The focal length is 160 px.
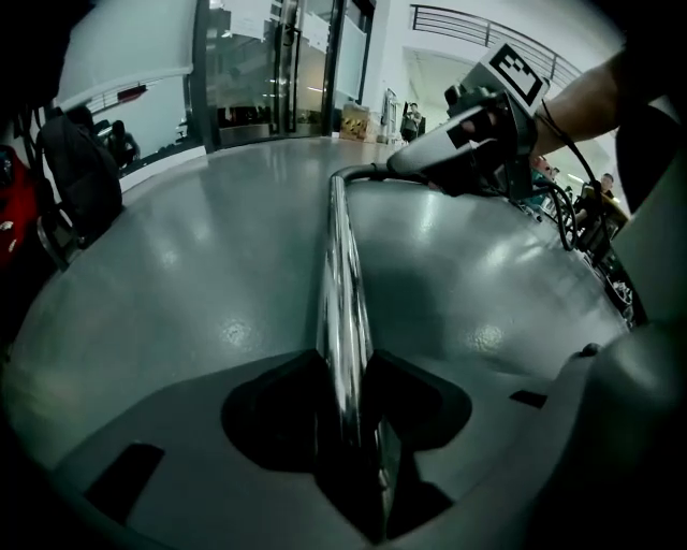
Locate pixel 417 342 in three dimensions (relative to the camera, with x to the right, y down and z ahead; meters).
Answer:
(0.066, 0.063, 0.131)

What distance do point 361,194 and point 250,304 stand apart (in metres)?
0.312

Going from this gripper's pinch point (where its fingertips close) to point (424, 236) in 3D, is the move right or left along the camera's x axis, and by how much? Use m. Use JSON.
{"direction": "right", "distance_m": 0.127}

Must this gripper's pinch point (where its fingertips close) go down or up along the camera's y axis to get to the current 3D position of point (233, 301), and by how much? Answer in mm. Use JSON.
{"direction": "up", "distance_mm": 22}

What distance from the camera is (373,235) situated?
0.237 metres

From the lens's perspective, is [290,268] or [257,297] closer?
[257,297]

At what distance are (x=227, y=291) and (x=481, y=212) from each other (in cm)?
62.4

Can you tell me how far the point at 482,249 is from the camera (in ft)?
0.819

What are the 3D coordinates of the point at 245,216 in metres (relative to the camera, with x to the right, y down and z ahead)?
(-0.173, -0.097, 0.253)

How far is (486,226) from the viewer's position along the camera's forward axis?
0.327 metres

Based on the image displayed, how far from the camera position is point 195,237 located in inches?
8.14

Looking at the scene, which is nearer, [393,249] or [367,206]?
[393,249]

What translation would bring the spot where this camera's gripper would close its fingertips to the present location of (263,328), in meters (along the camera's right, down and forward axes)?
(-0.080, -0.002, 0.023)

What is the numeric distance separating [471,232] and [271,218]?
0.397 m

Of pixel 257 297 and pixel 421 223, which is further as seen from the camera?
pixel 421 223

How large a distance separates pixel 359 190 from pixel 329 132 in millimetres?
2237

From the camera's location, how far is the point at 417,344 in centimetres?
13.0

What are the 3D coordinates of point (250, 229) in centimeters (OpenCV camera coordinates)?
(-14.5, -6.6, 23.0)

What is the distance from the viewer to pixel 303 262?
0.189 metres

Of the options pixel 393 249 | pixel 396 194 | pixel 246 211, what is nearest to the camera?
pixel 393 249

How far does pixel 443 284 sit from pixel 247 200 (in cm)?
38.3

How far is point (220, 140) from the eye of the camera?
2.759ft

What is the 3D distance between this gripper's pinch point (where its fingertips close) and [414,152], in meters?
0.161

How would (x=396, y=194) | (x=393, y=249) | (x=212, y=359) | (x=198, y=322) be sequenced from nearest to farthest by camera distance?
(x=212, y=359), (x=198, y=322), (x=393, y=249), (x=396, y=194)

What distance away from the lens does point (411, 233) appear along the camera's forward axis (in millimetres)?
253

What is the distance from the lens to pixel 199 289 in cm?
15.0

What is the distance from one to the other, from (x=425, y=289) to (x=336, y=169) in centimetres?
50.0
